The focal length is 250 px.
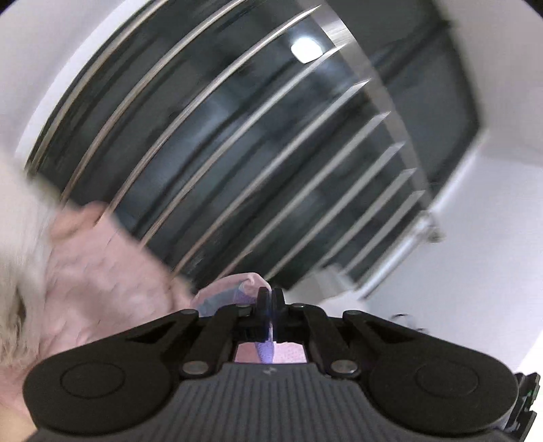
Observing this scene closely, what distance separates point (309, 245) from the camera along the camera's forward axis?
2.943 ft

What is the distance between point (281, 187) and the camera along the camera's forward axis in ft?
2.661

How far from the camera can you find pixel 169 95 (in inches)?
21.82

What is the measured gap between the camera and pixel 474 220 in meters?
0.988

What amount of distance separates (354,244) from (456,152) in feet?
2.797

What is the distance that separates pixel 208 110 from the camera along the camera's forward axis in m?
0.613

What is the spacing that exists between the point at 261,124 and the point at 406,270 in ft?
3.152

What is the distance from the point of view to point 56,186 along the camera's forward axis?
52.4 centimetres

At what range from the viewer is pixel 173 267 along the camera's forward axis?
0.746m

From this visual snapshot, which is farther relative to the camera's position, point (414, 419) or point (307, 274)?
point (307, 274)

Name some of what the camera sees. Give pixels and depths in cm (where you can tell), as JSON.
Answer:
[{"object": "pink quilted jacket", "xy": [102, 272], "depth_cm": 50.7}, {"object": "small cloth", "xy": [234, 289]}, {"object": "fluffy white cloth", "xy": [17, 258]}]

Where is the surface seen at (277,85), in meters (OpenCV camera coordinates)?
(0.018, -0.413, 0.640)

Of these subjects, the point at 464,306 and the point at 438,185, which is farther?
the point at 438,185

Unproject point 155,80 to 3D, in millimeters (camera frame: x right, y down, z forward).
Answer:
(-299, -387, 522)

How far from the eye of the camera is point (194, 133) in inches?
24.68

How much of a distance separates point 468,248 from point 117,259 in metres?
1.406

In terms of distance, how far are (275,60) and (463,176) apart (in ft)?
3.966

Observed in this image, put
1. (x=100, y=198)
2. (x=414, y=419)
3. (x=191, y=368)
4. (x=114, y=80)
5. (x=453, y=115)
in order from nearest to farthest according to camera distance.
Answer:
(x=414, y=419) < (x=191, y=368) < (x=114, y=80) < (x=100, y=198) < (x=453, y=115)
